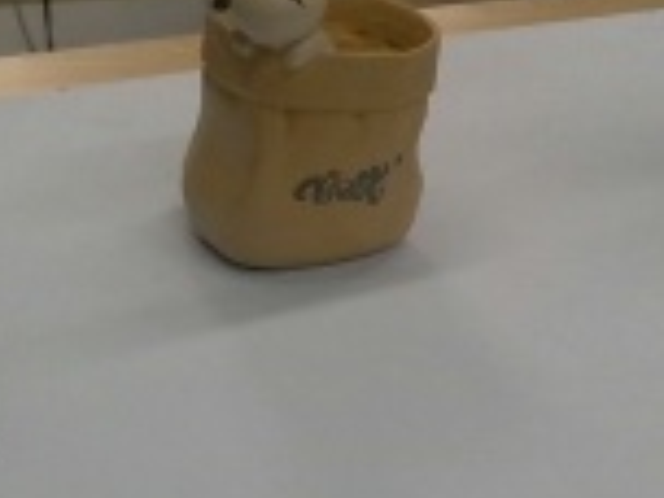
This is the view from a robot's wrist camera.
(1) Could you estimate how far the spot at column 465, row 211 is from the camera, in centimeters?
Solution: The camera is 37.0 centimeters from the spot at column 465, row 211.
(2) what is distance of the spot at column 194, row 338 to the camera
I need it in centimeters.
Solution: The spot at column 194, row 338 sits about 28.8 centimeters away.
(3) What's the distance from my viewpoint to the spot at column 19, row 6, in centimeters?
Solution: I'd say 160.6 centimeters.
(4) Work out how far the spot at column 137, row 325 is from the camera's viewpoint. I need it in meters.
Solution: Depth: 0.291 meters.
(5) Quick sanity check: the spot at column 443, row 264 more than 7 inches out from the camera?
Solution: Yes
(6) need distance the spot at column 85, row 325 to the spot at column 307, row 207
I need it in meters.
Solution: approx 0.079 meters
